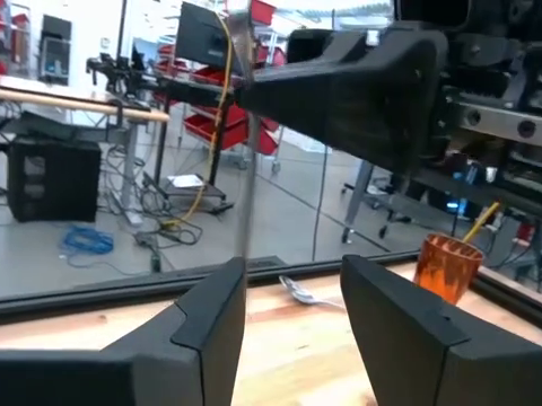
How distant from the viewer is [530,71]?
13.7 centimetres

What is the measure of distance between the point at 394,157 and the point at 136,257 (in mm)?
2145

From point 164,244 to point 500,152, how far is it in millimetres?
2342

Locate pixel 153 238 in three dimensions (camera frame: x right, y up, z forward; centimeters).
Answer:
(-76.9, -23.2, 235.8)

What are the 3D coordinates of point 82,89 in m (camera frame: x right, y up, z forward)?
(-1.259, 0.758, 2.411)

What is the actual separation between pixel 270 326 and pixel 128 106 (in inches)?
81.58

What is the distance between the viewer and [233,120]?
3.524m

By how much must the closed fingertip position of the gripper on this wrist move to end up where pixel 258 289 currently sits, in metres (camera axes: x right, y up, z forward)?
(-0.027, -0.106, 0.423)

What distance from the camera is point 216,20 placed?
2606mm

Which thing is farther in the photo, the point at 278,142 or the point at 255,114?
the point at 278,142

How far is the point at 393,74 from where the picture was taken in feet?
0.497

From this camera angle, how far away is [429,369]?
0.204 ft

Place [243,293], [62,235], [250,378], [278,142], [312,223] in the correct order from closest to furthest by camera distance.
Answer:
[243,293] → [250,378] → [62,235] → [312,223] → [278,142]

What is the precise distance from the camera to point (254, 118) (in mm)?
161

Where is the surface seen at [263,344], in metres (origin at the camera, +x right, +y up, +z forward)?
(-0.009, -0.164, 0.421)

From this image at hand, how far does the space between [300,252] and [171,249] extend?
3.178ft

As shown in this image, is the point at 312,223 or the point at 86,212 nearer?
the point at 86,212

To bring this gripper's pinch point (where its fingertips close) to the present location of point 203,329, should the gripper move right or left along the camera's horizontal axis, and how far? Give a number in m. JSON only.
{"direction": "left", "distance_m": 0.019}

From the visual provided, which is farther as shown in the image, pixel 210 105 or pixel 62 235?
pixel 210 105

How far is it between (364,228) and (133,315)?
10.786 feet

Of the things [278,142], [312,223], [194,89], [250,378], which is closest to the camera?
[250,378]

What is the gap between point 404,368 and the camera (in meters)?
0.070

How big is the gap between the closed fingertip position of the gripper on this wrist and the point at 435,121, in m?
0.095

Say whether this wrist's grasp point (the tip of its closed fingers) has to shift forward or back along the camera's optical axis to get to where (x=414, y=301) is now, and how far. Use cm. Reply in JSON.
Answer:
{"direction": "back", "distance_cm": 3.7}

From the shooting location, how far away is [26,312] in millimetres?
368

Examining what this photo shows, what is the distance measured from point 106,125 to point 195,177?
3.202ft

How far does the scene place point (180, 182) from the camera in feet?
10.078
